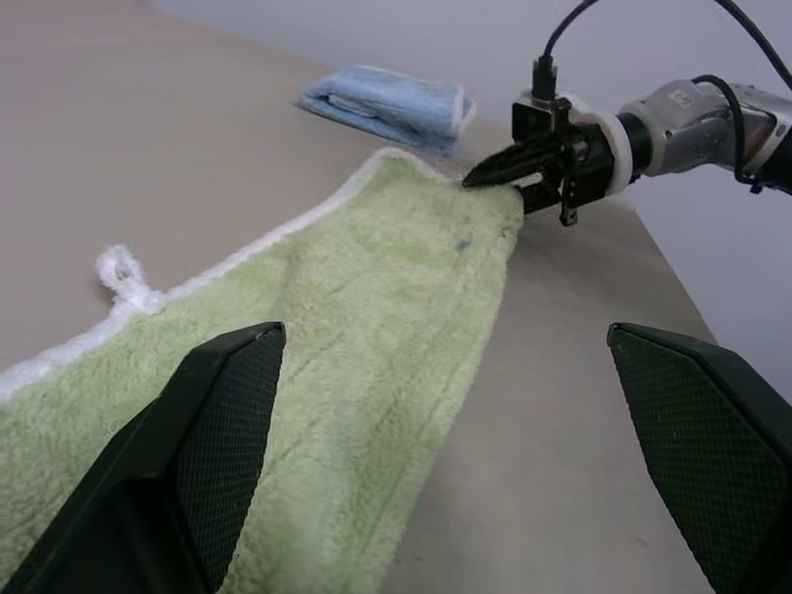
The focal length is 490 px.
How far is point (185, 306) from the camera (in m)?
0.184
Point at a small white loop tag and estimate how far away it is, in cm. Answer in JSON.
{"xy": [119, 271], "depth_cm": 18.9}
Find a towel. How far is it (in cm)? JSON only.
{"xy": [422, 114], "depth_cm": 41.9}
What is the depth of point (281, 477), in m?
0.138
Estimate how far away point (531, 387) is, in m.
0.211
